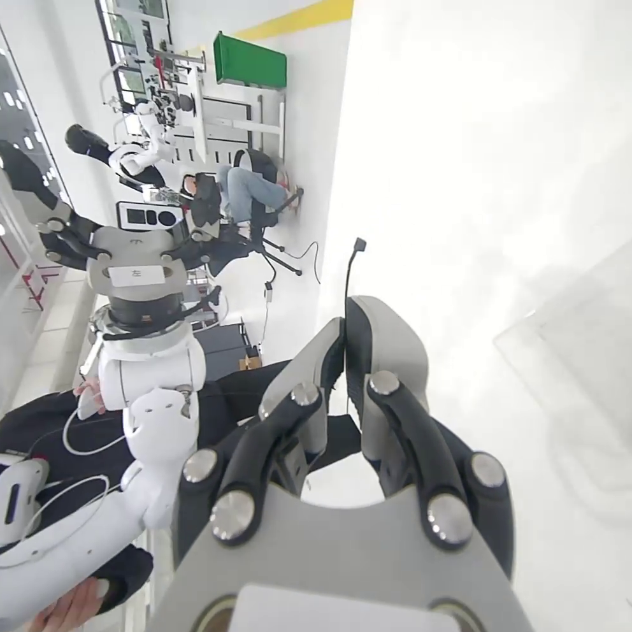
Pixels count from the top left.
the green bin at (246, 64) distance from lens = 191.5 cm
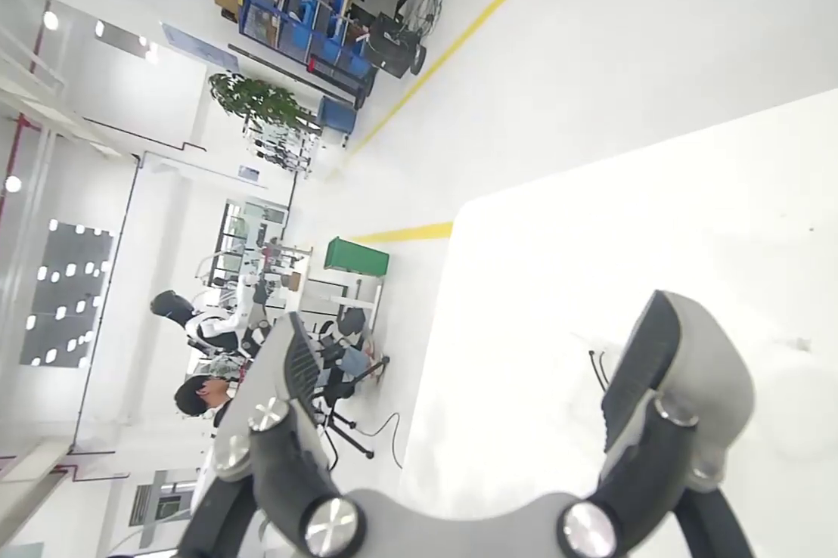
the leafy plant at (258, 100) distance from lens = 458.3 cm
